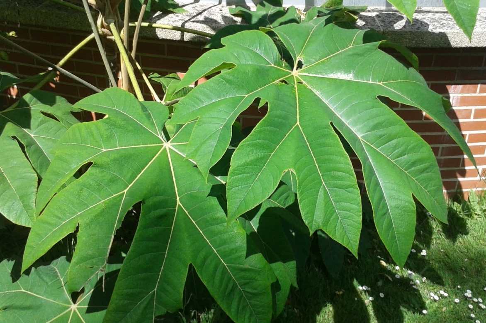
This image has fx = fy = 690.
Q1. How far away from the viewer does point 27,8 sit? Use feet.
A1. 11.1

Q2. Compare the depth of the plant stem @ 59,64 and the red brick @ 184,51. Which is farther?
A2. red brick

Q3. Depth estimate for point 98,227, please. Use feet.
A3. 6.8

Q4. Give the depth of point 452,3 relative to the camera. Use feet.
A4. 6.8

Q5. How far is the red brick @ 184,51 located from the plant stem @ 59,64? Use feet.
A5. 2.6

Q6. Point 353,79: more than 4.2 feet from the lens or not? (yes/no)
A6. yes

